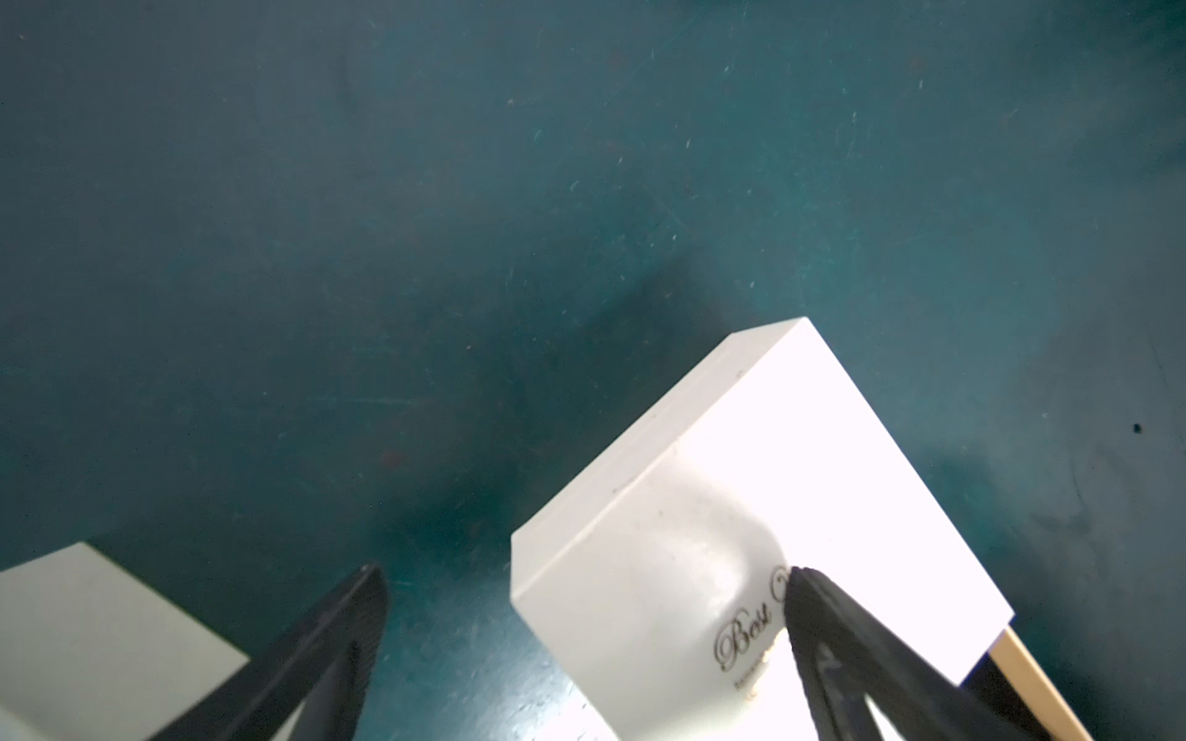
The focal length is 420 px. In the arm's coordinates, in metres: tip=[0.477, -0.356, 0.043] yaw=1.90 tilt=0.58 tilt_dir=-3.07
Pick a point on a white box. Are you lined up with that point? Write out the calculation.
White box: pixel (760, 474)
Spot straight below the gripper: (588, 596)
Offset right in the image ≈ 0.037 m
Offset up in the image ≈ 0.027 m
Image right, in the arm's axes = (cos(yaw), sin(yaw)) = (cos(1.90), sin(1.90)) = (-0.323, 0.946)
Image up, in the arm's axes = (-sin(yaw), cos(yaw)) = (-0.946, -0.323)
Move = offset right · image right + offset up · image up = 0.037 · (-0.323, 0.946) + 0.027 · (-0.946, -0.323) = (-0.037, 0.026) m
Target = tip + move = (0.477, -0.356) + (-0.037, 0.026) = (0.440, -0.330) m
Distance to move = √((-0.037)² + 0.026²) = 0.045 m
Lined up (within 0.02 m)? 0.045 ≥ 0.02, so no
